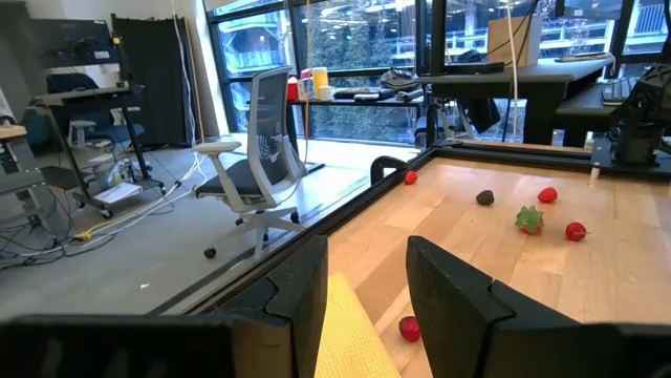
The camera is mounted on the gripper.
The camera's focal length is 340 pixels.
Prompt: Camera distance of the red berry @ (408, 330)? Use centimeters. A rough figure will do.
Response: 31 cm.

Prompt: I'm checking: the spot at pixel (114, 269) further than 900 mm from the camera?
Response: Yep.

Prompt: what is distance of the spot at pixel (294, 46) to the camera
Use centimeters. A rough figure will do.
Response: 399 cm.

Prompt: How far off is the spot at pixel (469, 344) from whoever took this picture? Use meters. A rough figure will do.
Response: 0.07 m.

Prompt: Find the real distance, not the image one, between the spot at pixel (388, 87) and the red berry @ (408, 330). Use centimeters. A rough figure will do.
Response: 226 cm.

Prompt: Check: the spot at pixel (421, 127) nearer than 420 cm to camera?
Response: Yep.

